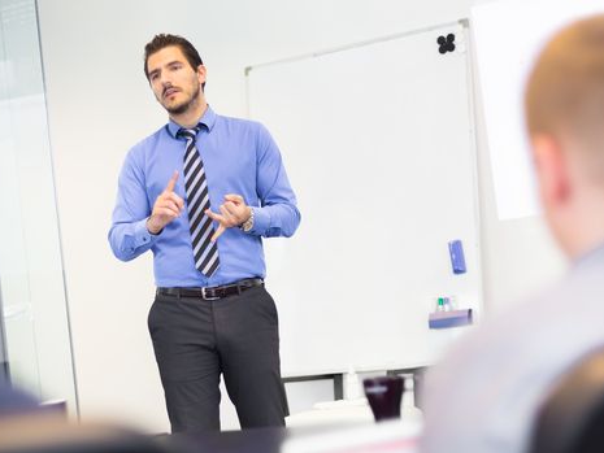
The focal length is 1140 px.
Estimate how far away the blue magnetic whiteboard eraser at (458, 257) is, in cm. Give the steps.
Endpoints: (454, 239), (460, 274)
Real span ≈ 14.8 cm
Apparent span = √((460 - 454)² + (274 - 239)²) = 36 px
Distance from the camera = focal length · real span / apparent span = 1140 · 14.8 / 36 = 468.7 cm
